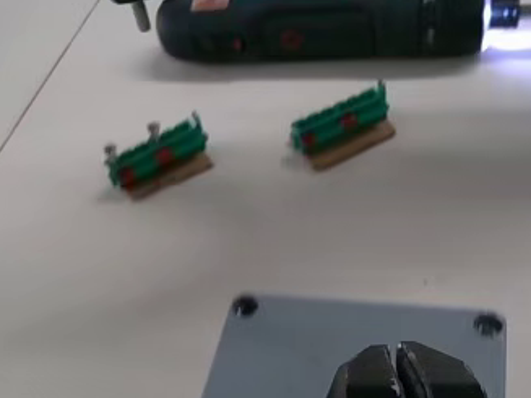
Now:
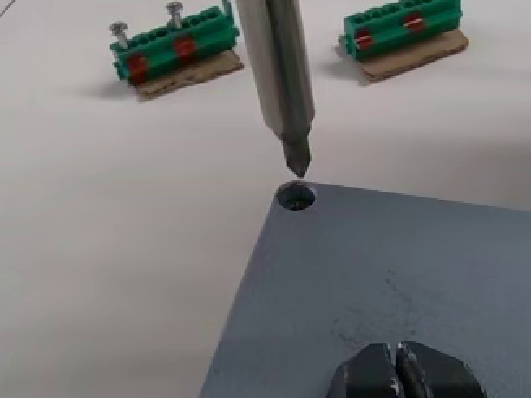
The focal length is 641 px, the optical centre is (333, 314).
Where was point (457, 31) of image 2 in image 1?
[385, 122]
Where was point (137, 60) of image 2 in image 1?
[126, 171]
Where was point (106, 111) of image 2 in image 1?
[105, 214]
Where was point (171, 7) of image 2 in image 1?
[150, 127]
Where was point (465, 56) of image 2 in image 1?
[393, 143]
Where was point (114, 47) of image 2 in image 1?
[107, 163]
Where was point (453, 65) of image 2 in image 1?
[384, 153]
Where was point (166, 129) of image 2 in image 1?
[154, 226]
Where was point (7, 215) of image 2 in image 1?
[33, 309]
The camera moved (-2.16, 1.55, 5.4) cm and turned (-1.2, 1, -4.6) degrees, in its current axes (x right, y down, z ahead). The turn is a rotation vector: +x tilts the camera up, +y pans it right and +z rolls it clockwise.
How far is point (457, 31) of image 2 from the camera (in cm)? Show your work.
Same point in image 1: (385, 122)
Lens distortion: small
With the camera's turn undone = (385, 122) rotated by (1.2, -1, 4.6) degrees = (390, 112)
Shift in y = 112 - 31 = 81 px
Pixels from centre = 112 - 314 = -202 px
Depth = (focal length * move down - pixels from centre * move ahead) / shift = (641 * 1.55 - (-202) * 5.4) / 81 = (993.55 - (-1090.8)) / 81 = 2084.35 / 81 = 25.7 cm
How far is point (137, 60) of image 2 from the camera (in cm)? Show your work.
Same point in image 1: (126, 171)
Lens distortion: small
With the camera's turn undone = (126, 171) rotated by (1.2, -1, 4.6) degrees = (125, 139)
Shift in y = 139 - 60 = 79 px
Pixels from centre = 139 - 314 = -175 px
Depth = (focal length * move down - pixels from centre * move ahead) / shift = (641 * 1.55 - (-175) * 5.4) / 79 = (993.55 - (-945)) / 79 = 1938.55 / 79 = 24.5 cm
